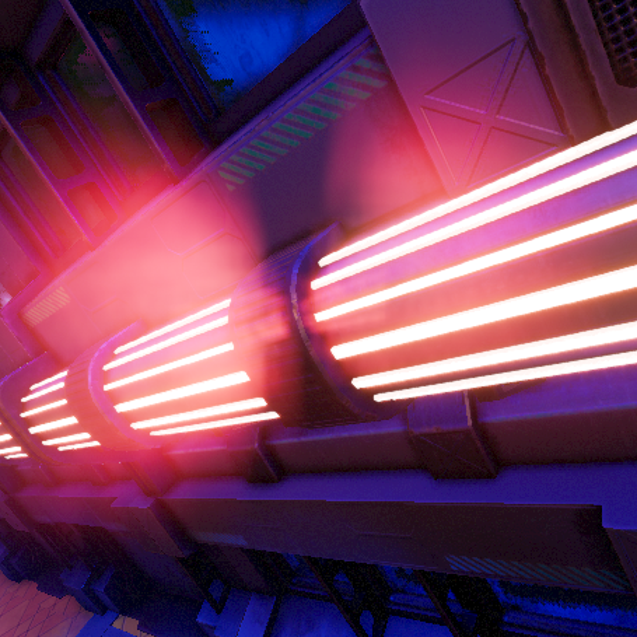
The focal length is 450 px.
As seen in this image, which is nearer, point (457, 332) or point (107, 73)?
point (457, 332)

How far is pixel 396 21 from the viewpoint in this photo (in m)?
1.50

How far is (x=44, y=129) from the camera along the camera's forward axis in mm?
3742

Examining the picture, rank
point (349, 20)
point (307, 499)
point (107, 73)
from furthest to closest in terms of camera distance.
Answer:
point (307, 499) → point (107, 73) → point (349, 20)

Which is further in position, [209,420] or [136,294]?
[136,294]

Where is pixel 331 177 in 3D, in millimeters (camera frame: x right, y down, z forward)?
(51, -639, 2022)

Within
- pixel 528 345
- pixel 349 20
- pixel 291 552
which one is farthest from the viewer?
pixel 291 552

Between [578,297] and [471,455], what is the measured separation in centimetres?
172

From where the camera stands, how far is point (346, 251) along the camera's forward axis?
69.9 inches

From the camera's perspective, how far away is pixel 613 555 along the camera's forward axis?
238cm

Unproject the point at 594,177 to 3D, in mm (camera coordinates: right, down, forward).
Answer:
(705, -365, 1190)

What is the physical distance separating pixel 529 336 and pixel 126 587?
9.34 meters

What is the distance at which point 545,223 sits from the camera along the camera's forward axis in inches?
49.8

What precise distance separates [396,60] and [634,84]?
71cm

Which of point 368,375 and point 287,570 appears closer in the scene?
point 368,375

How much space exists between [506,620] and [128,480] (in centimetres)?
438

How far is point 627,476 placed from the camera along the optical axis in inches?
91.7

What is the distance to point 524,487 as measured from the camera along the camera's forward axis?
2.57 meters

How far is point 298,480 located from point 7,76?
397 centimetres

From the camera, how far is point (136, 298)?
3.15m

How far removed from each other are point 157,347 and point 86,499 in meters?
4.66

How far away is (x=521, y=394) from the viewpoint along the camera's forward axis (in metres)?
2.59

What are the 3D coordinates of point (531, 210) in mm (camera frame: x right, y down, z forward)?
(594, -304, 1291)
